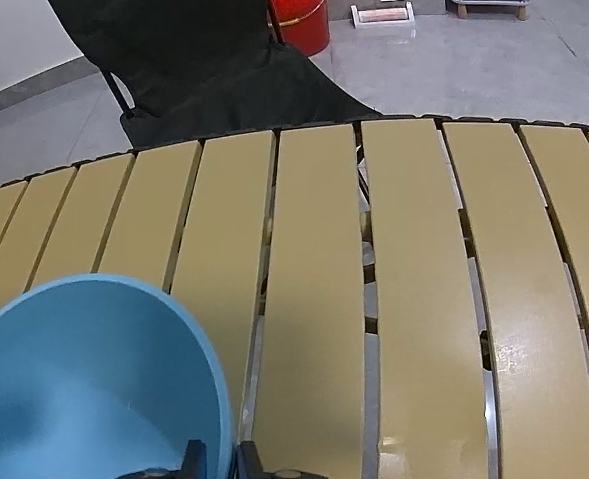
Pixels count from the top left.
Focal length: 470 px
How far is the spot at (11,383) from me, looking through this camera?
Answer: around 16.8 centimetres
Is the black fabric folding chair at (193,34) less than 40 centimetres out from the lens?
Answer: no
Find the distance between the bowl at (85,390) and the camera.
Answer: around 18.3 centimetres
In terms of depth, which comes first from the camera: the spot at (515,372) or the spot at (402,117)?
Answer: the spot at (515,372)
